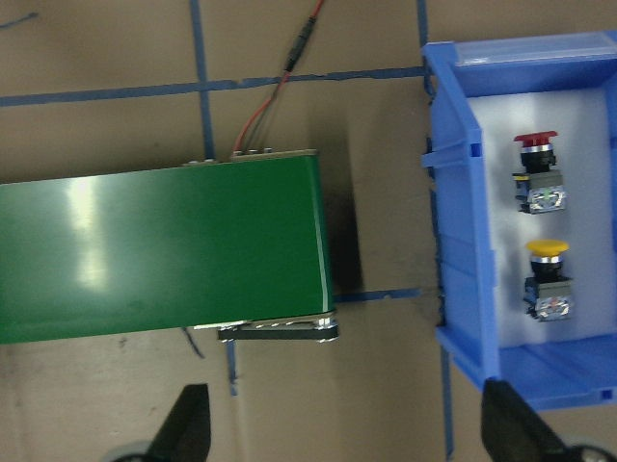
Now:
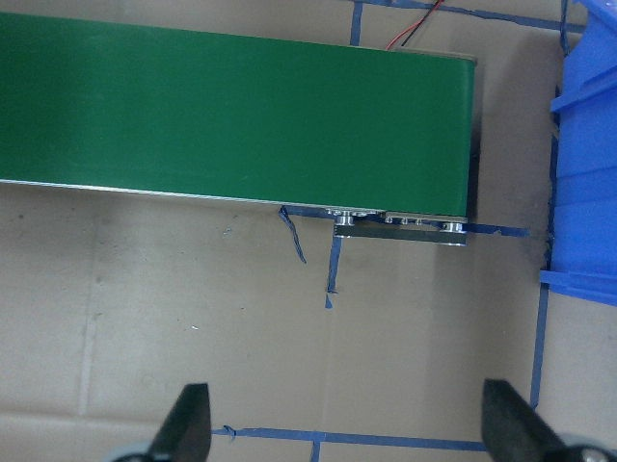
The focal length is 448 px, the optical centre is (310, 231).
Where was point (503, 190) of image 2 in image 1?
[387, 253]
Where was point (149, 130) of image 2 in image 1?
[10, 286]
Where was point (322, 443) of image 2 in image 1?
out of view
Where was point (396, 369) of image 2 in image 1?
[309, 440]
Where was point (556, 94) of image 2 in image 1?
[427, 147]
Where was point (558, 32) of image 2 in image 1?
[421, 77]
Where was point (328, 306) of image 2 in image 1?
[234, 394]
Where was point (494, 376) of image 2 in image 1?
[405, 432]
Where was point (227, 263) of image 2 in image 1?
[130, 371]
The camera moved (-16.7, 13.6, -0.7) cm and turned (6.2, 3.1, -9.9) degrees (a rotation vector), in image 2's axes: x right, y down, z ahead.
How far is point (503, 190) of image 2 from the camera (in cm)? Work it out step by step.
Match in image 1: (387, 253)
Lens distortion: small
Corrected for the turn = (387, 253) rotated by (-6.2, -3.1, 9.9) degrees = (354, 312)
Parallax in x = 354 - 503 = -149 px
Pixels from centre = 354 - 310 = 44 px
Depth = (focal length * move right - pixels from centre * move ahead) / parallax = (448 * (-16.7) - 44 * (-0.7)) / (-149) = (-7481.6 - (-30.8)) / (-149) = -7450.8 / (-149) = 50.0 cm
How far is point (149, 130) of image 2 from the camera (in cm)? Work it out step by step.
Match in image 1: (10, 286)
Lens distortion: small
Corrected for the turn = (10, 286) rotated by (-6.2, -3.1, 9.9) degrees = (-40, 281)
Parallax in x = -40 - 149 = -189 px
Pixels from centre = -40 - 310 = -350 px
Depth = (focal length * move right - pixels from centre * move ahead) / parallax = (448 * (-16.7) - (-350) * (-0.7)) / (-189) = (-7481.6 - 245) / (-189) = -7726.6 / (-189) = 40.9 cm
